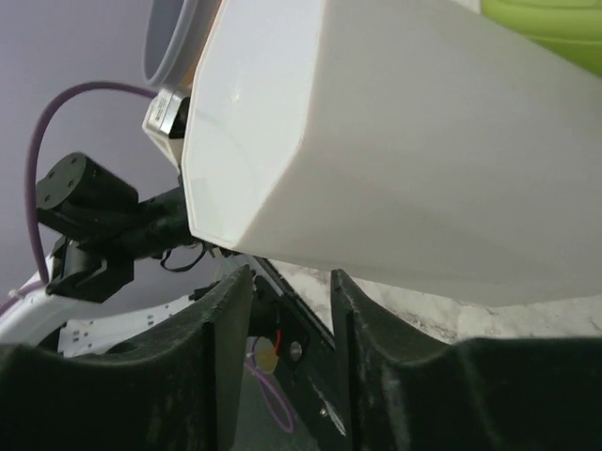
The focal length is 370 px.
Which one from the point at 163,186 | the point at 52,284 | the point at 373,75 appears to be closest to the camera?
the point at 373,75

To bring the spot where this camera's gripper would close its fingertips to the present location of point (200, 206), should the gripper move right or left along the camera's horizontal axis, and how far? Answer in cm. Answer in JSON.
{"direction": "left", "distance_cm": 5.1}

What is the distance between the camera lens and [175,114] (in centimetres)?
31.6

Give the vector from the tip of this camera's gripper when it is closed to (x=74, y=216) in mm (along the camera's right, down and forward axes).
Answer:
(-189, -29, 161)

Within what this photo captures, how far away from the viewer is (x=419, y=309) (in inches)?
16.52

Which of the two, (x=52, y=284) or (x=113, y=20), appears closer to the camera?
(x=52, y=284)

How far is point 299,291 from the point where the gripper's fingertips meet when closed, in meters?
0.471

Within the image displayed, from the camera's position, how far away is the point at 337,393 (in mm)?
500

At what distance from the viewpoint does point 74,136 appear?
2.105 feet

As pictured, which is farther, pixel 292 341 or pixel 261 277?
pixel 261 277

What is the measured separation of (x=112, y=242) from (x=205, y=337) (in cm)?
31.9

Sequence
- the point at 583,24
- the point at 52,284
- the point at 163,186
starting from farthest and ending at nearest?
1. the point at 163,186
2. the point at 52,284
3. the point at 583,24

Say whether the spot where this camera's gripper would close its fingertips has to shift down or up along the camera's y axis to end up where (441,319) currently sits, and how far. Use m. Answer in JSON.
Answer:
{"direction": "down", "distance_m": 0.079}

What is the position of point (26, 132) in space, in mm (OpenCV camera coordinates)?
(-462, -159, 607)

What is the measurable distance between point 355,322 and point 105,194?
30.2 cm

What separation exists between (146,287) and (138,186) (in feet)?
0.777

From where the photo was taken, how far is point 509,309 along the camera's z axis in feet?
1.112

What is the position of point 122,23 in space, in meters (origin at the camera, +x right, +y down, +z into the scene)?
(-0.303, -0.342, 0.609)

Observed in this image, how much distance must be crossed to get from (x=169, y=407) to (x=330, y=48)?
0.395 ft

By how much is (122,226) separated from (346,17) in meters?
0.288

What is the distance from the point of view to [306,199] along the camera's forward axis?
0.154 metres

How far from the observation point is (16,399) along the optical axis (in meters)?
0.035

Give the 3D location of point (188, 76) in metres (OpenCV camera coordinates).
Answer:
(-0.138, -0.181, 0.437)

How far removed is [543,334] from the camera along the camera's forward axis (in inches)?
12.34

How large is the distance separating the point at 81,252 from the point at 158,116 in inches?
6.27

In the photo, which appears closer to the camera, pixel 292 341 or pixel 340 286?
pixel 340 286

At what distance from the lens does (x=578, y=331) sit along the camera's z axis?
0.964 feet
